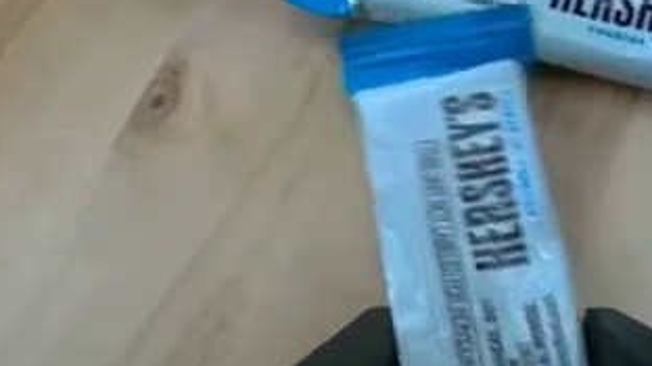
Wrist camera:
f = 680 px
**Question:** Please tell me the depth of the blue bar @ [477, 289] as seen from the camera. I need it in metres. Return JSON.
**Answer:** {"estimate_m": 0.091}

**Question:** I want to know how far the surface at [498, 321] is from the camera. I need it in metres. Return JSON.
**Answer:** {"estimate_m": 0.090}

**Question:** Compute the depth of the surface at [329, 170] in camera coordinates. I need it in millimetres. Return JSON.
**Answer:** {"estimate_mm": 106}

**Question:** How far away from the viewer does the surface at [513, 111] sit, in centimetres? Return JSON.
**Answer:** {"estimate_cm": 9.8}

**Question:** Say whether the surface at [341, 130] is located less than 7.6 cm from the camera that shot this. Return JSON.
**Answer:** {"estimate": false}

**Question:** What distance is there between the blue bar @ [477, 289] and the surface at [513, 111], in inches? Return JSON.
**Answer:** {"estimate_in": 1.1}

